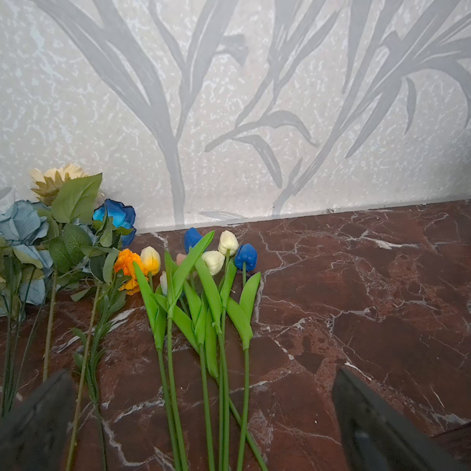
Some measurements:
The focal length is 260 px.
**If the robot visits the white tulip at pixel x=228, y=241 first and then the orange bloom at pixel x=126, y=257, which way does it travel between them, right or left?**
left

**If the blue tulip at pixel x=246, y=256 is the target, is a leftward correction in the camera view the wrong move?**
yes

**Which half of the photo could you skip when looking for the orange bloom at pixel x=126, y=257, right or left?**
right

